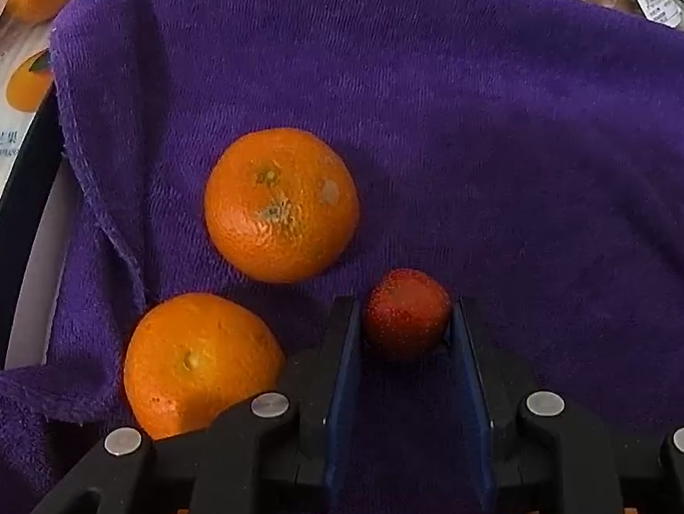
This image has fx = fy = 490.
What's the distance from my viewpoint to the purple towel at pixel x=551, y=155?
~17 centimeters

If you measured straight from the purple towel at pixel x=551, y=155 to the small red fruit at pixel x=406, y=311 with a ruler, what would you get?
~9 centimeters

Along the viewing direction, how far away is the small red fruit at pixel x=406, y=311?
~11 centimeters

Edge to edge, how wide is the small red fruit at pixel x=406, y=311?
~2 centimeters

